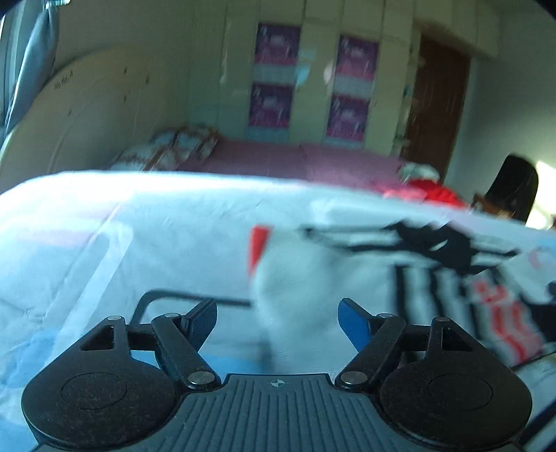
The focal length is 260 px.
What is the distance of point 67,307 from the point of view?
0.16 m

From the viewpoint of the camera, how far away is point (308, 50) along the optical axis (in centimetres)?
189.2

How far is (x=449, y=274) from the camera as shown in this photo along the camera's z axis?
0.745ft

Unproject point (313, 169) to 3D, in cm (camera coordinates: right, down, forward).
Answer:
(18.9, -37.1, 130.8)

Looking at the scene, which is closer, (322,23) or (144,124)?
(144,124)

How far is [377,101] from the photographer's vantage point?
7.104 feet

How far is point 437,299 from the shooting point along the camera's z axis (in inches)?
7.75

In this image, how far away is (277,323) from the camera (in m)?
0.17

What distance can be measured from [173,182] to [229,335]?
295 mm

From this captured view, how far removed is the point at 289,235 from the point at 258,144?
174.2cm

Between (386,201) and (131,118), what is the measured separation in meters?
1.40

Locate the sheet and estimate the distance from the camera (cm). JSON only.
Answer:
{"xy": [115, 243], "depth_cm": 23.6}

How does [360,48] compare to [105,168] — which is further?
[360,48]

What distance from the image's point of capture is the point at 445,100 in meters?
2.45

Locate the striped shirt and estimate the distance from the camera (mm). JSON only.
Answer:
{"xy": [434, 275], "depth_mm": 224}

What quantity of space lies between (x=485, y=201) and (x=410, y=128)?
1334mm

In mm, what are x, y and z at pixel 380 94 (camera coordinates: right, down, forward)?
(1016, -1434, 2119)

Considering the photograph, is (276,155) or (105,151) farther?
(276,155)

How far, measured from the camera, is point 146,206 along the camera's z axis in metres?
0.31
